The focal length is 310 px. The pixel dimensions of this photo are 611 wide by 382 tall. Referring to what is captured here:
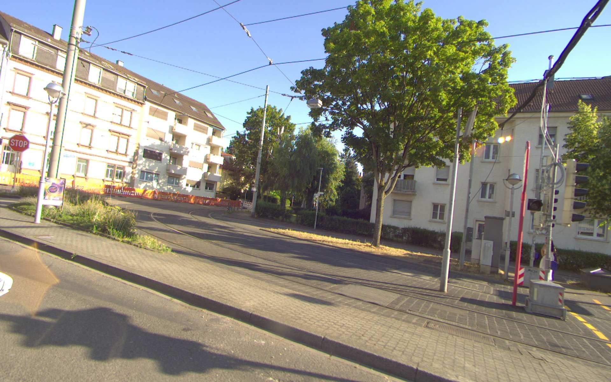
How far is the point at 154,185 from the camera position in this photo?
4204 cm

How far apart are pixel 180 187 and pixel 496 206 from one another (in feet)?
129

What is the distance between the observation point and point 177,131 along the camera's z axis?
142ft

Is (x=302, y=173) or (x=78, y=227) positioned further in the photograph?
(x=302, y=173)

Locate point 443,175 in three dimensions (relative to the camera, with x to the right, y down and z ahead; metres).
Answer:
(10.68, -1.78, 24.60)

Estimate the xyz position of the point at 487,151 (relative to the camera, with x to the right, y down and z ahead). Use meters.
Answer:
(13.78, -3.55, 23.94)

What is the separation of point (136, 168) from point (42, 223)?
34.4 m

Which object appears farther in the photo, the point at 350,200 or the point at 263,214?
the point at 350,200

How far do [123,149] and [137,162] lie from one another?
2.17m

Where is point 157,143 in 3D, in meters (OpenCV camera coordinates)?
(-19.96, -7.26, 41.92)

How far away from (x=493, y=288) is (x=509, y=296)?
71 cm

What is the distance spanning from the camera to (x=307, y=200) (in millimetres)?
35374

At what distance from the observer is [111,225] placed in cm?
823

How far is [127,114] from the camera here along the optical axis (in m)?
38.5

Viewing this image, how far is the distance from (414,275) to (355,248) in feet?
14.4

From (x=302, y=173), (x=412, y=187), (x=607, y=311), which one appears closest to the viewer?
(x=607, y=311)

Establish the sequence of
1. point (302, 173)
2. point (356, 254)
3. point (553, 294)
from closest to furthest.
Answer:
point (553, 294), point (356, 254), point (302, 173)

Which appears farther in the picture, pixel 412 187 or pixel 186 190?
pixel 186 190

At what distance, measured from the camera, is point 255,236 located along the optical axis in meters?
14.8

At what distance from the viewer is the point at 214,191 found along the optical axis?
168ft

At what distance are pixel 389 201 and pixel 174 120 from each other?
3275 cm

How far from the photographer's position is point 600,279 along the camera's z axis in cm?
1102

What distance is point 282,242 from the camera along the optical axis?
13800 mm
